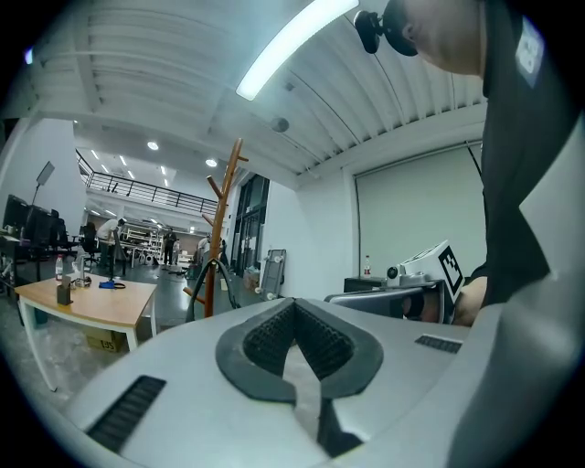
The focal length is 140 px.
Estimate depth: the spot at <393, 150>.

1.392 m.

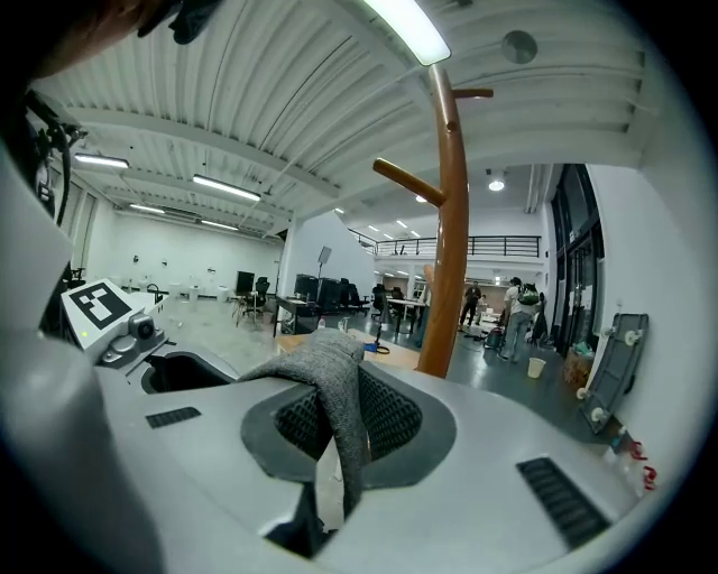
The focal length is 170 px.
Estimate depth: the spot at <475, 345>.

3.141 m.

